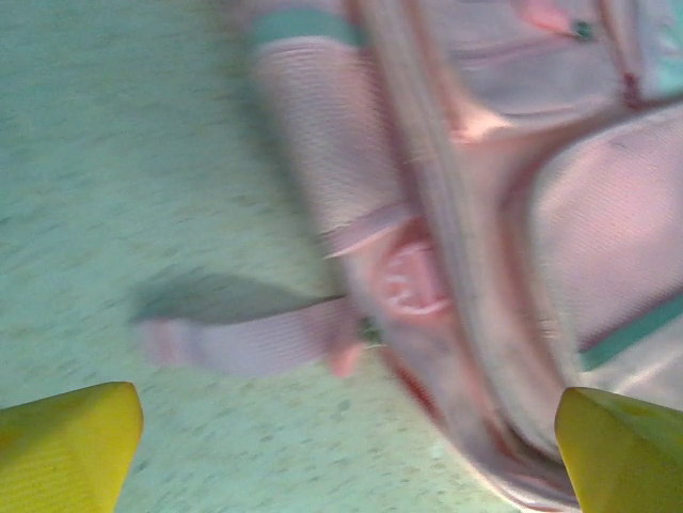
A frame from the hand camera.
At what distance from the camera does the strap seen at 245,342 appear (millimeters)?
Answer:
194 millimeters.
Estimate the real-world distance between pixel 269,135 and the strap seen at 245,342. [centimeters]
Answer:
10.1 centimeters.
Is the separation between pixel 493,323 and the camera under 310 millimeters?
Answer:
Yes.
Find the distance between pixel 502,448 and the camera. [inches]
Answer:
7.7 inches.
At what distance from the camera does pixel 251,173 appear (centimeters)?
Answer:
20.1 centimeters.
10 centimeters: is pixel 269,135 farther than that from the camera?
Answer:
Yes.
